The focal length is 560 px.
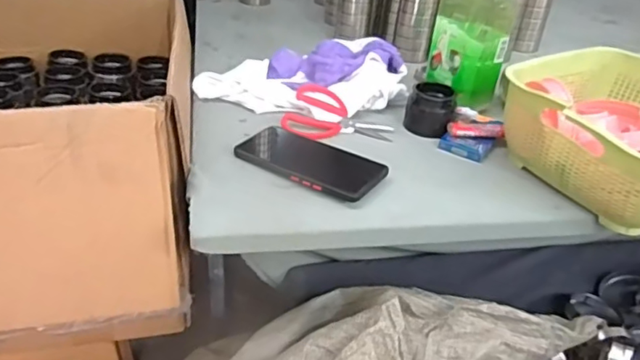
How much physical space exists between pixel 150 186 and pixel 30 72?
1.378 ft

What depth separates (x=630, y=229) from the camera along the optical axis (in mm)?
580

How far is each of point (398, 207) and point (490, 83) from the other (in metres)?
0.28

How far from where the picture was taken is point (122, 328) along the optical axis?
69.0cm

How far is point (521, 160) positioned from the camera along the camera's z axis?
654 mm

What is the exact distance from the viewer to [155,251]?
0.56m

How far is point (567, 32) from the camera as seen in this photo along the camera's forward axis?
44.90 inches

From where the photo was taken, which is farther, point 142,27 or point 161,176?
point 142,27

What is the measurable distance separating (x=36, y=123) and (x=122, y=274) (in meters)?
0.17

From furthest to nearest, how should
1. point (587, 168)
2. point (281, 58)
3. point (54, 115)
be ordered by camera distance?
point (281, 58)
point (587, 168)
point (54, 115)

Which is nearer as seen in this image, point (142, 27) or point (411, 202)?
point (411, 202)

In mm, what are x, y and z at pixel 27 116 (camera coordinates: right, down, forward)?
(-259, -56, 500)

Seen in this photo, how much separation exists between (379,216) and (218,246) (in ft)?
0.52

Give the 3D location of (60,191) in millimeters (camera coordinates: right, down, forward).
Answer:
(-243, 11, 528)

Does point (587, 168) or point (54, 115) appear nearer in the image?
point (54, 115)

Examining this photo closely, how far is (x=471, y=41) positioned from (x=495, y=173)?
178 mm

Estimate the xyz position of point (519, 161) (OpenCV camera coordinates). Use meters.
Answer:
(0.236, -0.022, 0.666)

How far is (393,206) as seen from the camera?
574 mm

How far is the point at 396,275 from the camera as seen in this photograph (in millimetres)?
793

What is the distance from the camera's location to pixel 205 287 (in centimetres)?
74.5

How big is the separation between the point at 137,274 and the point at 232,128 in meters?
0.21

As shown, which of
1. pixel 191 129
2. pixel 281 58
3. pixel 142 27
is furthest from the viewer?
pixel 142 27

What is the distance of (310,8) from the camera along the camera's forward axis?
3.552ft
